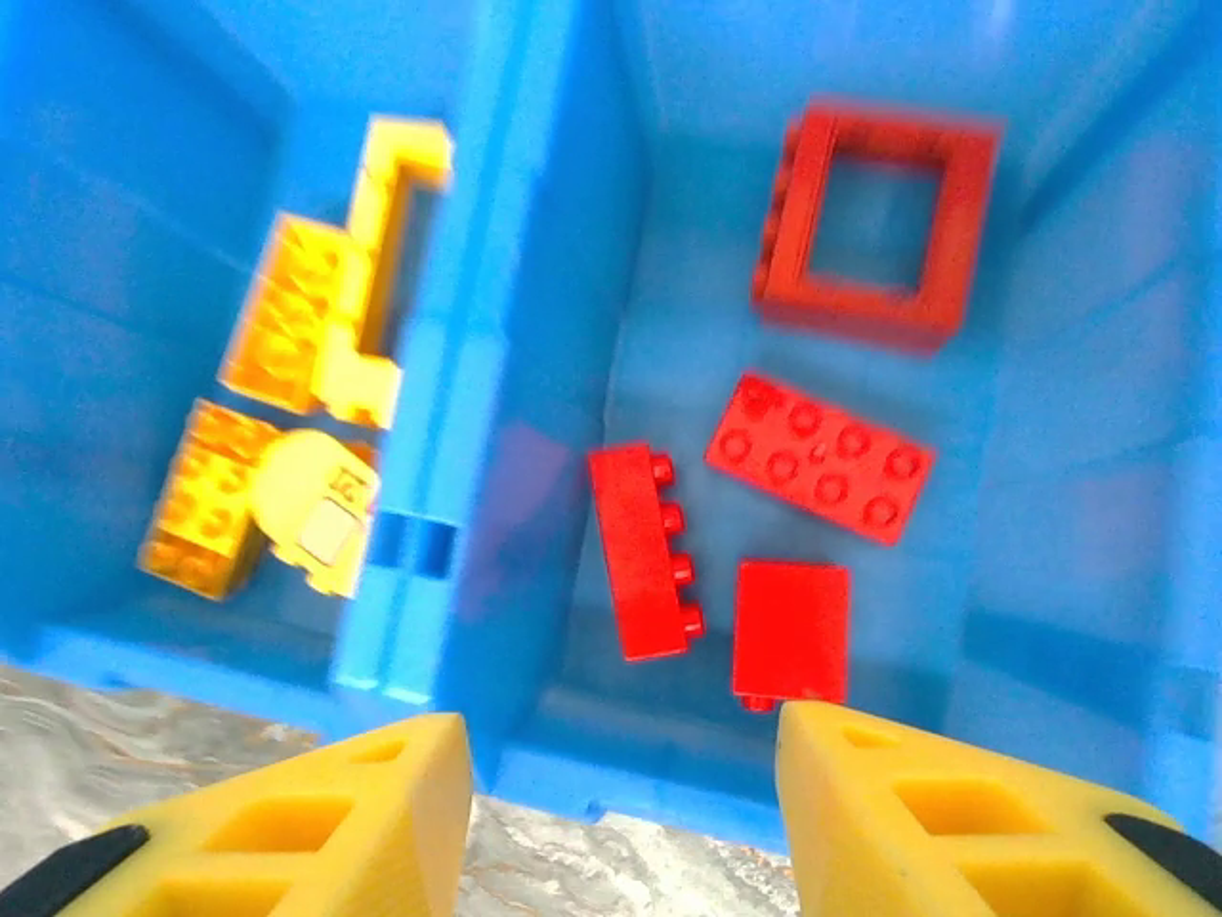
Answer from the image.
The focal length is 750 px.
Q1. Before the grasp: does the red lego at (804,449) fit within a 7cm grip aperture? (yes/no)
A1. yes

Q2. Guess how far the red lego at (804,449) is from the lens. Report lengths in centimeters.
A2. Approximately 23.0cm.

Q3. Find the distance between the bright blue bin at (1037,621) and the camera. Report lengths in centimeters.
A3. 18.2cm, roughly.

